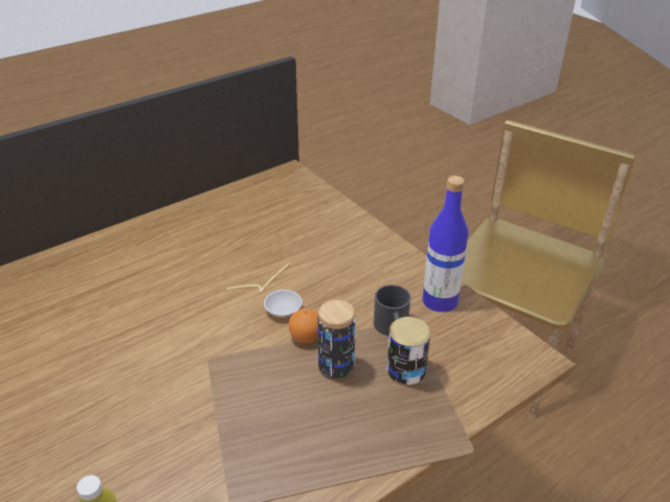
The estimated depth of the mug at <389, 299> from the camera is 1.40 meters.
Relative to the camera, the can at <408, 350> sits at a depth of 1.21 meters.
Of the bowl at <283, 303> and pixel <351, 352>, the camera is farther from the bowl at <283, 303>.
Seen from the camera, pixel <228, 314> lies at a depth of 1.42 meters.
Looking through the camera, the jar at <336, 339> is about 1.21 meters away.
